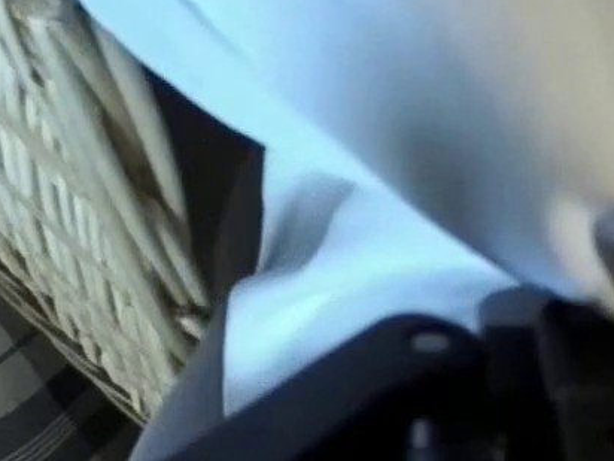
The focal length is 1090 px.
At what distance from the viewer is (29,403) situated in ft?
3.633

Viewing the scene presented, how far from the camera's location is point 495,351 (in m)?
0.127

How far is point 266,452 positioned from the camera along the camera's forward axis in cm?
10.4

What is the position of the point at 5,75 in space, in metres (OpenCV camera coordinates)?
(-0.095, -0.050, 0.355)

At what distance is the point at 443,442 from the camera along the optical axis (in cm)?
11.9

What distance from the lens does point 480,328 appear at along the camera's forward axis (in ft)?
0.445

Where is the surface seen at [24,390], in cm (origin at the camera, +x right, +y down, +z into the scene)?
(-26.8, 15.2, 109.5)

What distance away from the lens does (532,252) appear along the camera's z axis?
5.55 inches

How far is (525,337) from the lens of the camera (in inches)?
5.09

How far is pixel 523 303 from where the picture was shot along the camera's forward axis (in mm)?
138

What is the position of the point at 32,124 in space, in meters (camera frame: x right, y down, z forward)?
(-0.090, -0.035, 0.368)

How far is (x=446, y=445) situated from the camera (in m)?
0.120
